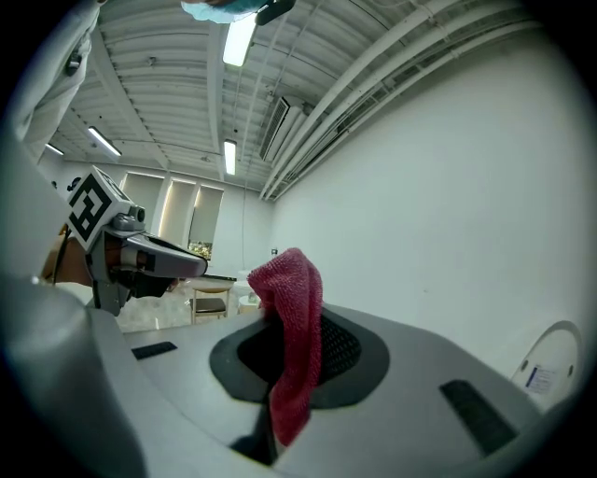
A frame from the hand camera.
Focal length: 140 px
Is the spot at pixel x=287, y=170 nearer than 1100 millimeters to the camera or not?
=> Nope
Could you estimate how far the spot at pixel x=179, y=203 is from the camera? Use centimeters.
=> 320.4 centimeters
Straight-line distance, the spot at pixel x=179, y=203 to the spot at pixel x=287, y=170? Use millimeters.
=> 3318 millimeters
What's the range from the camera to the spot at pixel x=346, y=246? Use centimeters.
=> 123.9 centimeters
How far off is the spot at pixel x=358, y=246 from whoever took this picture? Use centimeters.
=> 111.2 centimeters
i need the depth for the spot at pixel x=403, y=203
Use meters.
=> 0.809 meters
